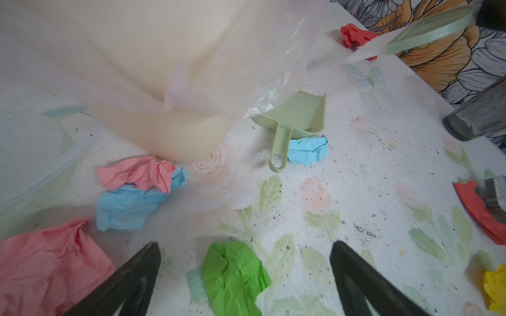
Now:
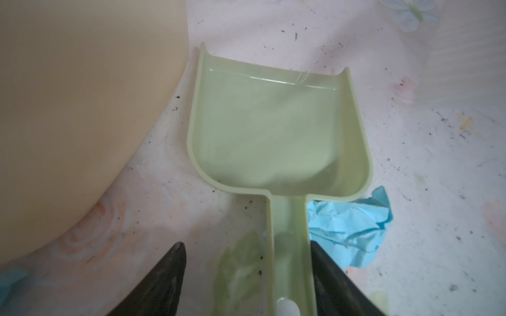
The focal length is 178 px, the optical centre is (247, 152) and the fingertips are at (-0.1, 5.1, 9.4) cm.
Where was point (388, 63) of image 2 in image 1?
[351, 107]
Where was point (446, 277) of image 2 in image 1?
[370, 210]
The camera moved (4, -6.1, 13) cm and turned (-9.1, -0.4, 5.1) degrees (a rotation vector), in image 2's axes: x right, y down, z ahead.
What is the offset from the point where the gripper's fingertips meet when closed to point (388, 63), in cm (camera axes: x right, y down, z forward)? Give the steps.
In image 1: (351, 107)
Lens distortion: small
Without the rotation = (351, 107) rotated by (9.1, 0.4, -5.1) degrees = (353, 65)
Shift in x = 353 − 388 = -35 px
Pixels from centre = 353 − 247 = 106 px
Depth = (focal length × move right − pixels from centre × move ahead) ÷ shift = (178 × 4 − 106 × 13) ÷ (-35) = (712 − 1378) ÷ (-35) = -666 ÷ (-35) = 19.0 cm
Right of the camera ≈ 15.2 cm
Down from the camera ≈ -8.9 cm
Offset = (right, down, depth) − fingertips = (15.2, -8.9, 19.0) − (-0.1, 5.1, 9.4) = (15.3, -14.0, 9.6) cm
Would closing now pinch that exact spot? no
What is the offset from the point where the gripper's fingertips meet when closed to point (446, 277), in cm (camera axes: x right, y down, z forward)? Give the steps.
In image 1: (370, 210)
Lens distortion: small
Without the rotation = (370, 210) rotated by (9.1, 0.4, -5.1) degrees = (371, 170)
Shift in y = 170 − 277 = -107 px
Pixels from centre = 170 − 152 = 18 px
Depth = (focal length × move down − pixels from centre × move ahead) ÷ shift = (178 × (-6.1) − 18 × 13) ÷ (-107) = (-1085.8 − 234) ÷ (-107) = -1319.8 ÷ (-107) = 12.3 cm
Right of the camera ≈ 13.8 cm
Down from the camera ≈ 8.1 cm
Offset = (right, down, depth) − fingertips = (13.8, 8.1, 12.3) − (-0.1, 5.1, 9.4) = (13.9, 3.0, 2.9) cm
Would closing now pinch that exact spot? no
